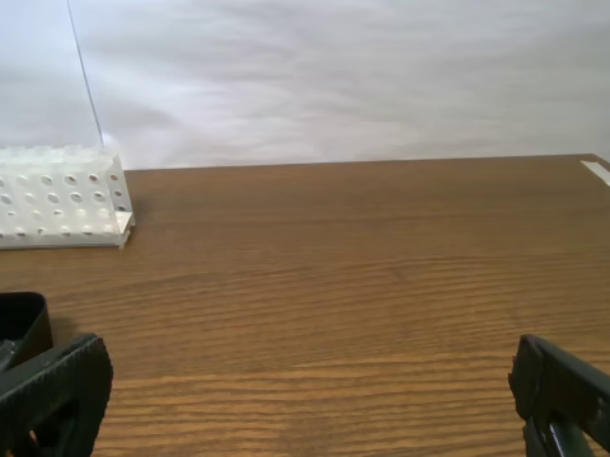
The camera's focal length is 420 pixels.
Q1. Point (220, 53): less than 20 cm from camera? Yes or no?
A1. No.

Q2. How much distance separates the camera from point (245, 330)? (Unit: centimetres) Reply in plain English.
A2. The camera sees point (245, 330) at a depth of 34.5 cm.

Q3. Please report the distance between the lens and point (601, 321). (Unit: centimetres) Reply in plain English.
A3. Measured from the camera, point (601, 321) is 35.8 cm away.

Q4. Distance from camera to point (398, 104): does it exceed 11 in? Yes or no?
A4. Yes.

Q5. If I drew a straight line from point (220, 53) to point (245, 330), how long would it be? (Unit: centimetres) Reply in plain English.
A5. As the crow flies, point (220, 53) to point (245, 330) is 37.7 cm.

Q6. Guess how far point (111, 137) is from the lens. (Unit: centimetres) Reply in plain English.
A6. Along the camera's viewing axis, point (111, 137) is 58.7 cm out.

